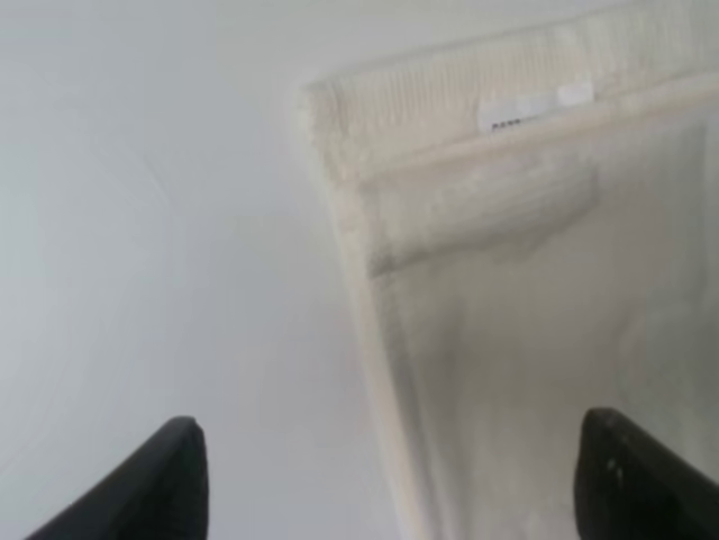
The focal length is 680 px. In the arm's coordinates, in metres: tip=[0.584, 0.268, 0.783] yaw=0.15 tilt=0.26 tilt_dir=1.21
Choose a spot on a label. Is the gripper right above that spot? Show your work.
Label: at (534, 104)
Where the gripper would land: (352, 358)
Offset right in the image ≈ 0.046 m
Offset up in the image ≈ 0.063 m
Image right, in the arm's axes = (cos(yaw), sin(yaw)) = (cos(0.15), sin(0.15)) = (0.989, 0.149)
Image up, in the arm's axes = (-sin(yaw), cos(yaw)) = (-0.149, 0.989)
Move = offset right × image right + offset up × image up = 0.046 × (0.989, 0.149) + 0.063 × (-0.149, 0.989) = (0.036, 0.069) m
Target = tip + move = (0.584, 0.268) + (0.036, 0.069) = (0.620, 0.337) m
Distance to move = √(0.036² + 0.069²) = 0.078 m
Lined up (within 0.02 m)? 0.078 ≥ 0.02, so no
